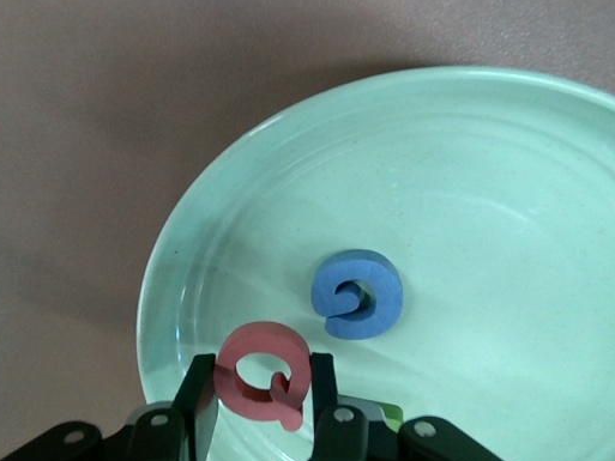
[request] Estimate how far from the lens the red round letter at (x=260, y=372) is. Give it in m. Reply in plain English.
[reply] It's about 0.181 metres away.
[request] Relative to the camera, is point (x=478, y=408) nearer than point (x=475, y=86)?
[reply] nope
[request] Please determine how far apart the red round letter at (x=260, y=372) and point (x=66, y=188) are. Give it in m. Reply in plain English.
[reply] Best guess: 0.101 metres.
